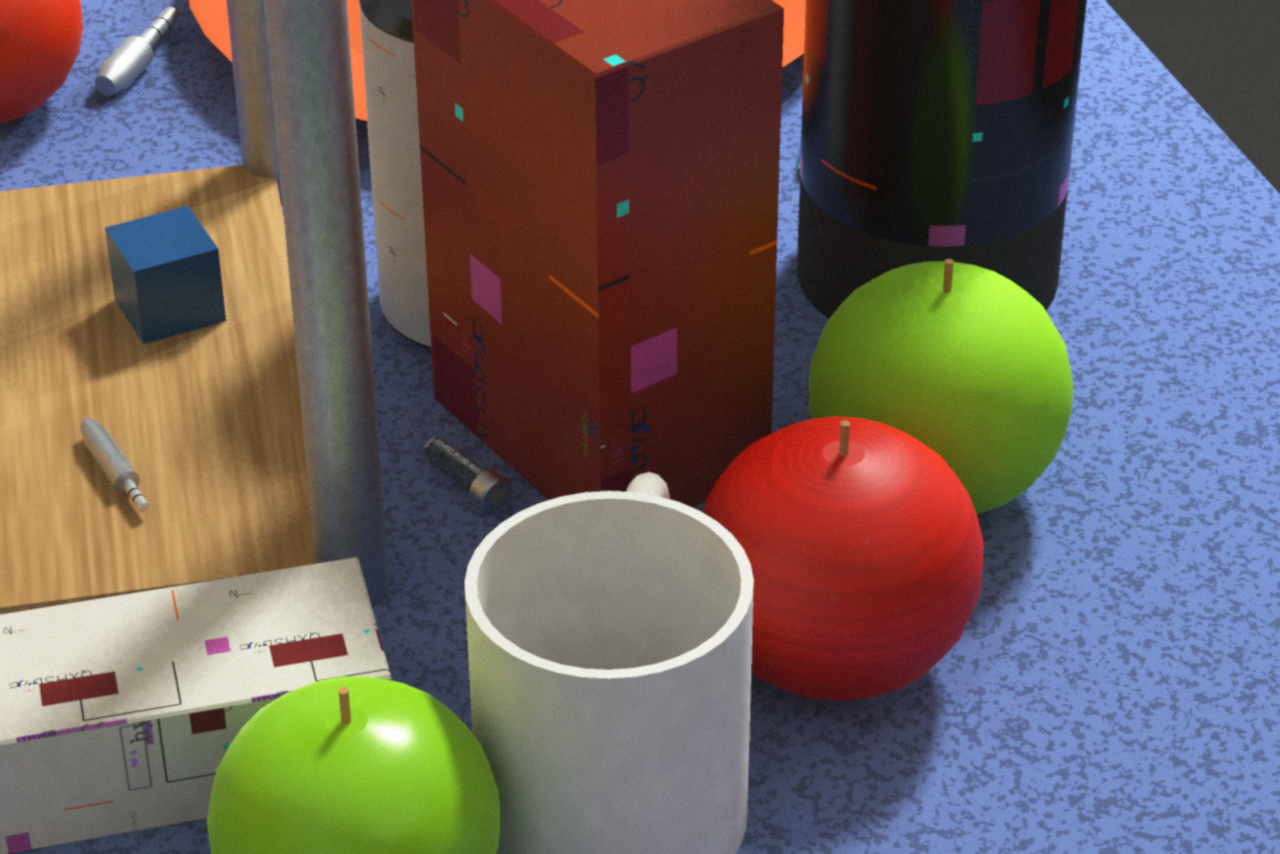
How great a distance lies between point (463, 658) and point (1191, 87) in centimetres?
157.7

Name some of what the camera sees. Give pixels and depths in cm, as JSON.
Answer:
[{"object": "bolt", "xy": [470, 476], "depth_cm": 89.4}, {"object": "block", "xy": [166, 274], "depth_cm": 93.5}]

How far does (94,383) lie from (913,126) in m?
0.269

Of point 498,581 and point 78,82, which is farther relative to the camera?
point 78,82

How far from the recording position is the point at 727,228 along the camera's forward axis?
33.13 inches

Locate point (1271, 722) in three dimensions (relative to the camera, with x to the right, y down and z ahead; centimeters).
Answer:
(17.5, 8.2, 81.9)

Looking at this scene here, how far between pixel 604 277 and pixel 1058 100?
0.184 m

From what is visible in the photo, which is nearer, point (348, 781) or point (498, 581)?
point (348, 781)

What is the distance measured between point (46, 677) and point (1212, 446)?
1.208ft

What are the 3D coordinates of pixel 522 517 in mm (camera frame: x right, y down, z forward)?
(-30, 23, 764)

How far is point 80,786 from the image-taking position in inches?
30.40

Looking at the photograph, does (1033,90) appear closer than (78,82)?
Yes

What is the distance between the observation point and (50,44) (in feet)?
3.421

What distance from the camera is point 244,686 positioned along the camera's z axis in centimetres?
77.3

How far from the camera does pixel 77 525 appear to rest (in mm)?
873

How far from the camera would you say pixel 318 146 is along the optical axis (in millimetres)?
762

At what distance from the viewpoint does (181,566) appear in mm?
858

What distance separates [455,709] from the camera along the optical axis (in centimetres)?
82.5
